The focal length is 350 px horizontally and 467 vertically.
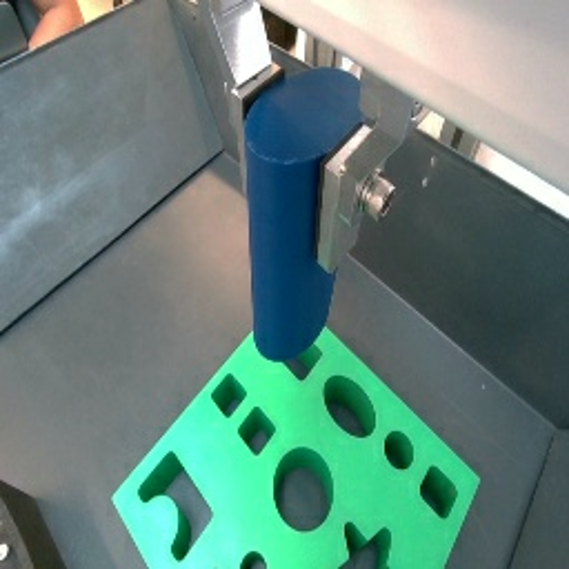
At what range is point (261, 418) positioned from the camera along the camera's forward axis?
354 millimetres

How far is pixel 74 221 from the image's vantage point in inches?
18.53

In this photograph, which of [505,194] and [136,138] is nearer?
[505,194]

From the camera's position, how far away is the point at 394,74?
76mm

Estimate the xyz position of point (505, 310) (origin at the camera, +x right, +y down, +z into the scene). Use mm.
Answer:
(238, 20, 360)

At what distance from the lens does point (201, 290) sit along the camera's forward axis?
46.9 cm

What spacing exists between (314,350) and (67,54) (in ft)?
1.359

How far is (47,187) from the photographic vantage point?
445 millimetres

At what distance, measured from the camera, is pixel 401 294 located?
1.492 feet

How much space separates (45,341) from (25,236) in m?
0.104

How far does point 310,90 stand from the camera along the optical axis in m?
0.135

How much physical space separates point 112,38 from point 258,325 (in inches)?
17.69

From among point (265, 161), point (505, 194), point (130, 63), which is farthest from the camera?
point (130, 63)

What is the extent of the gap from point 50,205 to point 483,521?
0.571 m

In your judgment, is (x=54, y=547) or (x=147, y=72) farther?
(x=147, y=72)

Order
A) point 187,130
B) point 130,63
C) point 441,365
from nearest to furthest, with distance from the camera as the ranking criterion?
point 441,365
point 130,63
point 187,130

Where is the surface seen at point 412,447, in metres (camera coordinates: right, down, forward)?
(0.126, 0.115, 0.323)

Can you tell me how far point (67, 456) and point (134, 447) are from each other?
7.1 centimetres

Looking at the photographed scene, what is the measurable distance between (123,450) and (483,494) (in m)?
0.377

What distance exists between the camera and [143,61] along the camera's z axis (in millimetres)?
496

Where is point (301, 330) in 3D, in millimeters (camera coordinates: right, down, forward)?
(11, 17, 168)

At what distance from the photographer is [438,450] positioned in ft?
1.050

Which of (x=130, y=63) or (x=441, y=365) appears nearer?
(x=441, y=365)
